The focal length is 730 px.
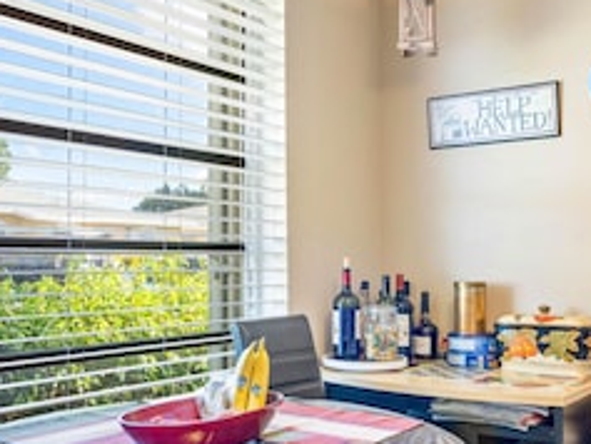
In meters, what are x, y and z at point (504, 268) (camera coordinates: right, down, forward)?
(0.88, 0.20, 3.00)

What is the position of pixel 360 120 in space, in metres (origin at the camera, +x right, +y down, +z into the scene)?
(0.30, -0.44, 3.26)

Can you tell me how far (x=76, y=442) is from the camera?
1589 mm

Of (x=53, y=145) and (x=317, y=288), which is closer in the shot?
(x=53, y=145)

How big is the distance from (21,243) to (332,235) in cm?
140

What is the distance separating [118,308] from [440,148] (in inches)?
63.9

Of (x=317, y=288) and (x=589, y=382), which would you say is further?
(x=317, y=288)

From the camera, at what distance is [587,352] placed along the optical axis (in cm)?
259

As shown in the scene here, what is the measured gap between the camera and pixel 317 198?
3.01 m

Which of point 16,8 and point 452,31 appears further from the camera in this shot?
point 452,31

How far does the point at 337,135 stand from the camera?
3134 mm

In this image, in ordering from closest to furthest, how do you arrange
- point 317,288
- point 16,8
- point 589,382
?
point 16,8 → point 589,382 → point 317,288

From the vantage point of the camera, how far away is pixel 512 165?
299 cm

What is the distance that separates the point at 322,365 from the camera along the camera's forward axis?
9.27 feet

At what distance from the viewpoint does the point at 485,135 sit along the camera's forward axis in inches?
120

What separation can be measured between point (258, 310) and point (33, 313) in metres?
0.96

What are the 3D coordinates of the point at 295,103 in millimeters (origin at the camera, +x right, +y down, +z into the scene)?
(6, -466, 2932)

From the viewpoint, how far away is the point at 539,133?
115 inches

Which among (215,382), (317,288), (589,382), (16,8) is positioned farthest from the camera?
(317,288)

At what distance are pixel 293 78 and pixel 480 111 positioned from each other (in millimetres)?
805

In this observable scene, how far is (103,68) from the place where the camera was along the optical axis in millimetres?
2239

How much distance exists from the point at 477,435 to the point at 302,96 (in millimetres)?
1467

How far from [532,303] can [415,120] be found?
3.15 ft
